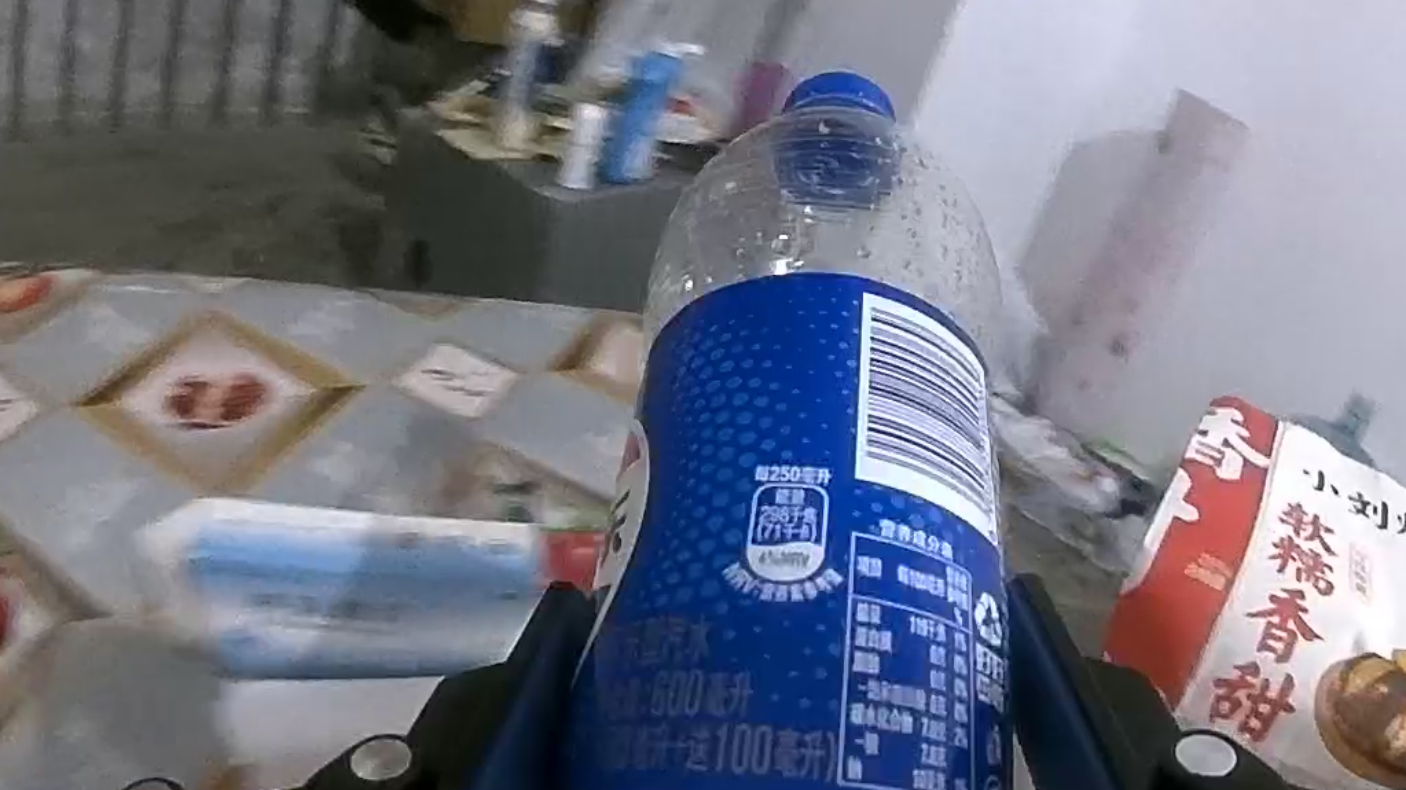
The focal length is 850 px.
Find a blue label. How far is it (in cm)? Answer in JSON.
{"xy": [803, 607], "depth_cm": 9.9}
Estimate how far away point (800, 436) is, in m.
0.114
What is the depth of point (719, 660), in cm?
9.3
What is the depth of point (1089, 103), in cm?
167.7
